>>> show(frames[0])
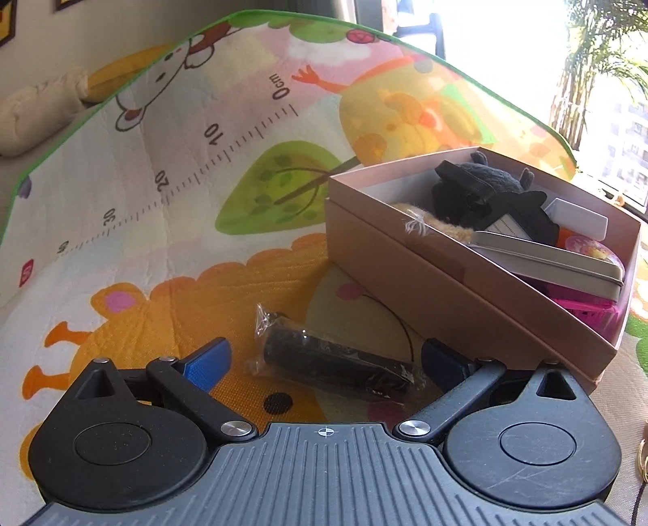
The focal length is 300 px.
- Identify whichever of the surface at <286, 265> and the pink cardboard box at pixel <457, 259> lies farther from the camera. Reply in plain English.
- My answer is the surface at <286, 265>.
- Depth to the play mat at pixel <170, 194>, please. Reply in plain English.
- Looks like 362mm.
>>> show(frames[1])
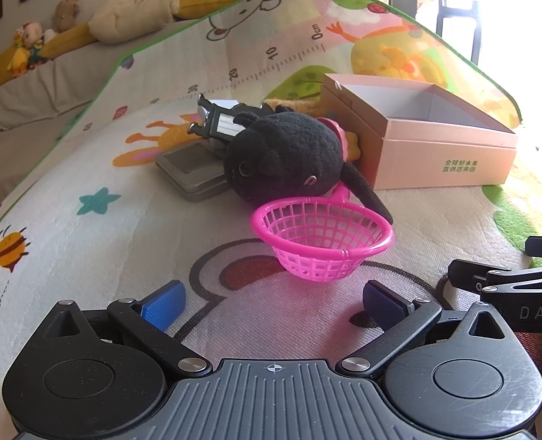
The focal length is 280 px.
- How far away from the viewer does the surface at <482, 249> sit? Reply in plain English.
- The camera is 177mm from the surface at <482, 249>.
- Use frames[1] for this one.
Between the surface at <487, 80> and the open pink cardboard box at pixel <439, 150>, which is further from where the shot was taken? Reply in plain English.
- It's the surface at <487, 80>.
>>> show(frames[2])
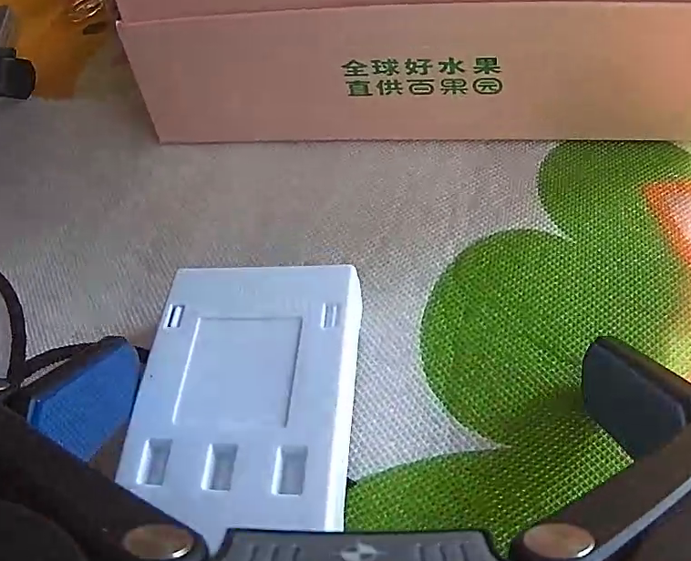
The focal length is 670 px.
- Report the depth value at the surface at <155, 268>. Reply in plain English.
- 205mm, roughly.
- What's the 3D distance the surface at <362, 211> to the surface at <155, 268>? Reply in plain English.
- 66mm
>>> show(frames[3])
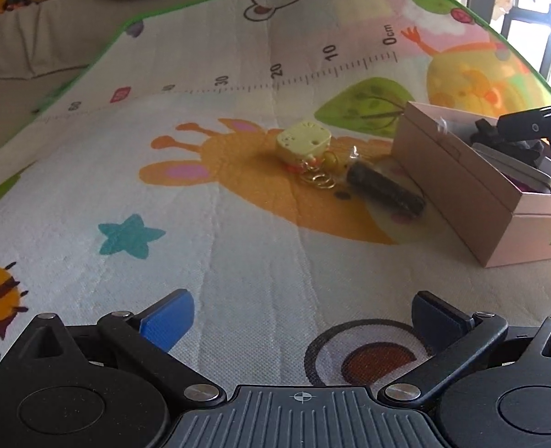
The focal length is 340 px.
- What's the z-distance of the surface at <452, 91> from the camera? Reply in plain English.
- Close to 455mm.
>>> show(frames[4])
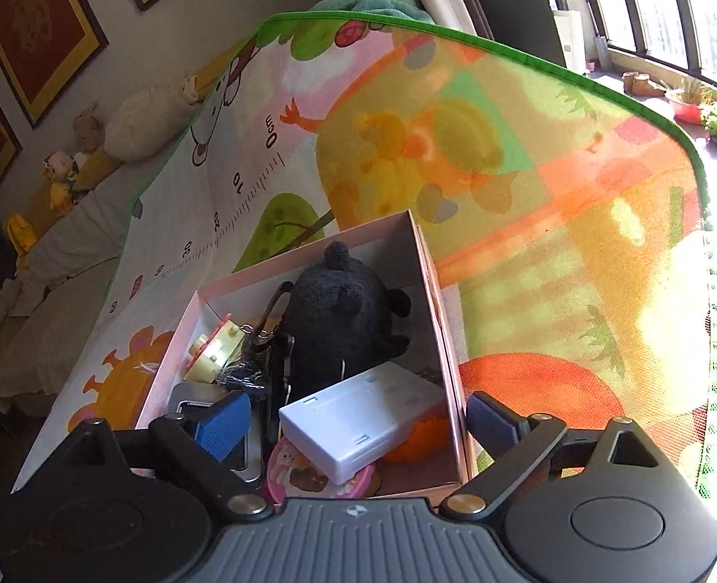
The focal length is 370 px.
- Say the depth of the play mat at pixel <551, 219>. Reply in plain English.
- Depth: 247mm.
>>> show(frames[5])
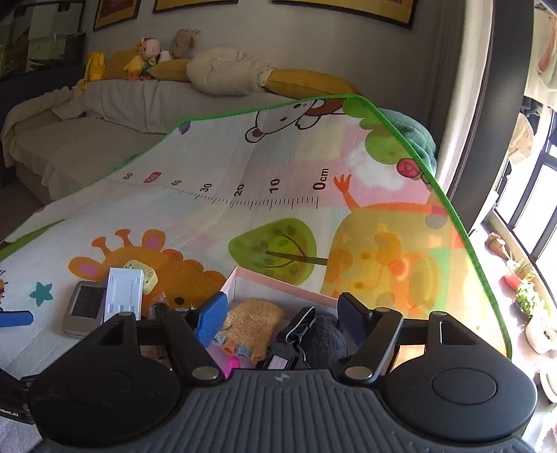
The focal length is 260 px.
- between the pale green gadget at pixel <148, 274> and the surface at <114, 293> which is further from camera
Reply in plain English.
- The farther one is the pale green gadget at pixel <148, 274>.
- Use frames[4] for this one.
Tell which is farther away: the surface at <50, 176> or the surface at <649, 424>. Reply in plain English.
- The surface at <50, 176>, I'd say.
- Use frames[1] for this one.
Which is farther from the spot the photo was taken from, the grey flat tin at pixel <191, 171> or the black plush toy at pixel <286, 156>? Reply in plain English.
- The more distant is the grey flat tin.
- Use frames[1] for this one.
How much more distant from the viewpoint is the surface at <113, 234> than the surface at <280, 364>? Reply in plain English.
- Approximately 132mm.
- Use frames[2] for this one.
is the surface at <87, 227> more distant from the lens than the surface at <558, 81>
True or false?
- True.
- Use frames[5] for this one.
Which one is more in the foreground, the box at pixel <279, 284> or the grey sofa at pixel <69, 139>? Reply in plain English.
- The box is nearer.
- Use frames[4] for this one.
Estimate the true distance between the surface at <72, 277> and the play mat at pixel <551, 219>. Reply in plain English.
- That's roughly 1872mm.
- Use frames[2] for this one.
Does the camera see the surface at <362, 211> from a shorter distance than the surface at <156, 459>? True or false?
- False.
